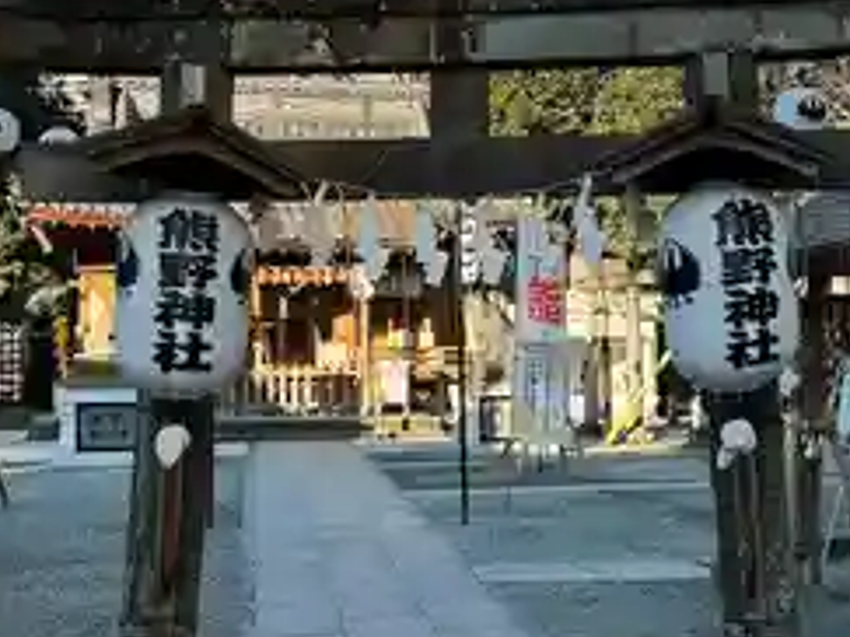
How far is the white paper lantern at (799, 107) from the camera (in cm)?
1038.3
